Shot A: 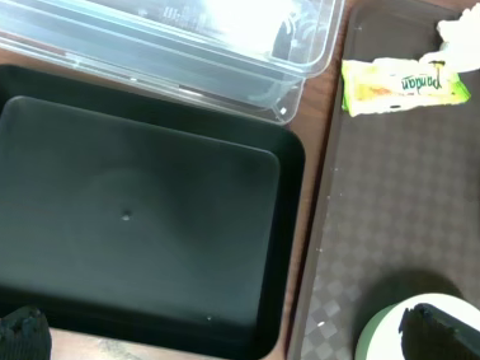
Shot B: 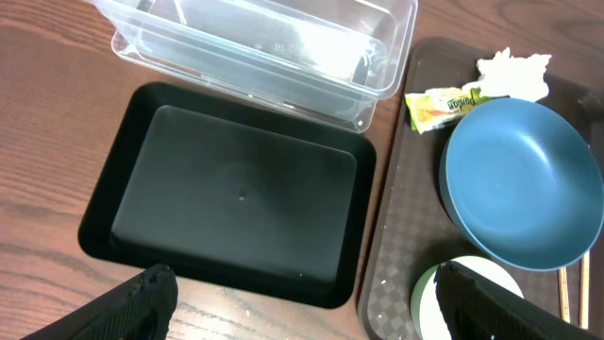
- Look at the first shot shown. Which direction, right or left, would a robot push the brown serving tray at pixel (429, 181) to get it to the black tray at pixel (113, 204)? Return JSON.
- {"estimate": "left"}
